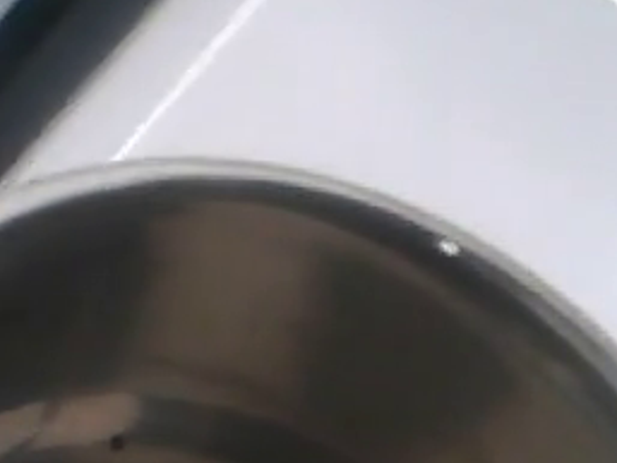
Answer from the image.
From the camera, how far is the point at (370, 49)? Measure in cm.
About 90.0 cm.
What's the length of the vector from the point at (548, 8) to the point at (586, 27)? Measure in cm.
Just about 3.1 cm.
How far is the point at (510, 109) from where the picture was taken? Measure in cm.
About 86.0 cm from the camera.
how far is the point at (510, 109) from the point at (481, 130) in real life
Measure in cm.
About 2.4 cm, straight-line.
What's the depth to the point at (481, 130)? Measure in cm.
Approximately 86.0 cm.
